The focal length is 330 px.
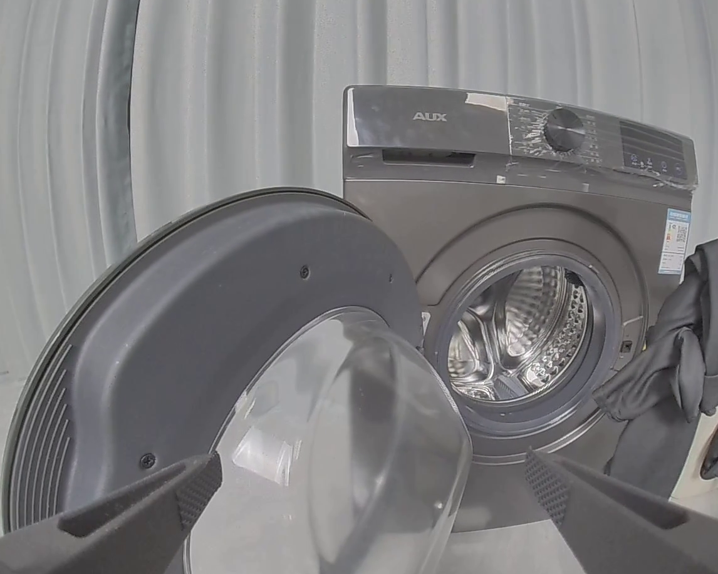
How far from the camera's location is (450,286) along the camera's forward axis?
1.504 ft

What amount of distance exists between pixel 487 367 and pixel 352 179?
63.4cm

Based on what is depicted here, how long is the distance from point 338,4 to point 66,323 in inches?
38.58

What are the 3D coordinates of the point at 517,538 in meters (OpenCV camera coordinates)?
(0.355, 0.565, 0.569)

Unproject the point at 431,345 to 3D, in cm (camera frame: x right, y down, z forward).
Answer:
(10.9, 8.8, 47.8)

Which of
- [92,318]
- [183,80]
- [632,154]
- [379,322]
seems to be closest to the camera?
[92,318]

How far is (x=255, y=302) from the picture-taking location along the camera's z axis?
16.3cm

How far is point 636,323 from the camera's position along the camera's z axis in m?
0.457

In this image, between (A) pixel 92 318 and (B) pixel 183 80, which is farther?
(B) pixel 183 80

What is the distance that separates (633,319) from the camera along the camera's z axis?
0.457m

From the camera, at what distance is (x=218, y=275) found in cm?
14.2

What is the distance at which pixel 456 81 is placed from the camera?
80.9cm

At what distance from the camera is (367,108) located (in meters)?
0.385

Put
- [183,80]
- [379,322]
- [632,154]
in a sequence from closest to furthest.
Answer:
1. [379,322]
2. [632,154]
3. [183,80]

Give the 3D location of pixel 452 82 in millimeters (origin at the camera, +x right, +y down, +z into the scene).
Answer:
(252, -562, 788)

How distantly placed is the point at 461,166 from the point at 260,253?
332mm

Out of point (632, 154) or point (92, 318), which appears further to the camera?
point (632, 154)

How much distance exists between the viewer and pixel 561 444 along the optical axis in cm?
51.8

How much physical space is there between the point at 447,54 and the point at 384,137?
0.602 metres

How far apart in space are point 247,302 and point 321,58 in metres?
0.879

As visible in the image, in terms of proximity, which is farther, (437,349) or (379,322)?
(437,349)

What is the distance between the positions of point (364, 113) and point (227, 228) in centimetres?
30.6

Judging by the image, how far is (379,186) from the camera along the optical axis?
41.3cm
